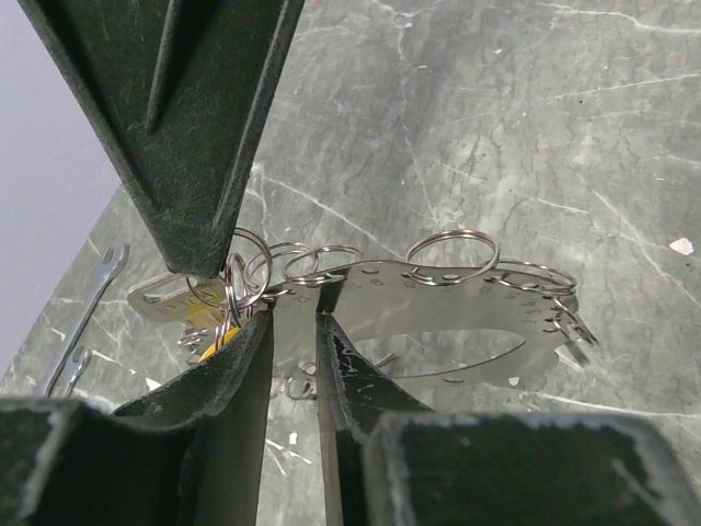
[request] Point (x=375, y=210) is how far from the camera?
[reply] 36.8 cm
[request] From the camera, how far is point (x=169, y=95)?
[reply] 10.0 cm
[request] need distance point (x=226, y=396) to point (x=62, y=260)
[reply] 62.5 cm
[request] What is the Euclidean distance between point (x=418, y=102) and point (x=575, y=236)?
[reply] 18.8 cm
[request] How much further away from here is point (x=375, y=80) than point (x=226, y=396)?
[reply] 37.1 cm
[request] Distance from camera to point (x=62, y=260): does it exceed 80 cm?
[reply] no
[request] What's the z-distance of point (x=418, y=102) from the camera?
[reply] 40.5 cm
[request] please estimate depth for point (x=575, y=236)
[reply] 28.0 cm
